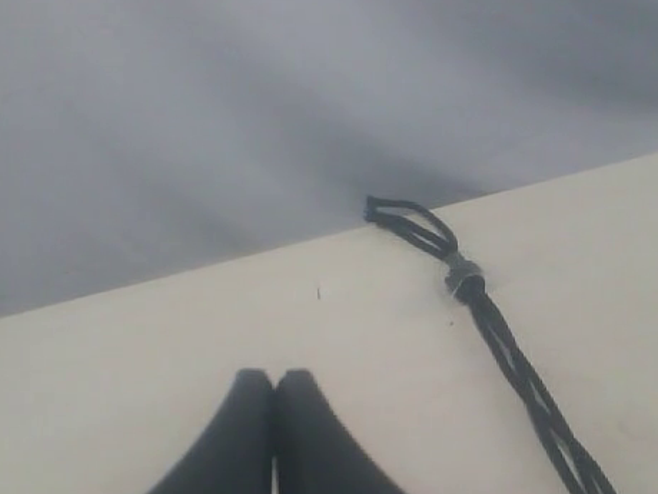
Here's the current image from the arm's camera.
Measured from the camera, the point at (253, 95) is 89.3 cm away.
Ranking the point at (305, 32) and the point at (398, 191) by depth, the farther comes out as the point at (398, 191).
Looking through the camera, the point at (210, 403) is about 52.3 cm away.
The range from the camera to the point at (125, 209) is 92.1 cm.
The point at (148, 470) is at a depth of 47.6 cm.
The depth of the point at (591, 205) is 70.0 cm.
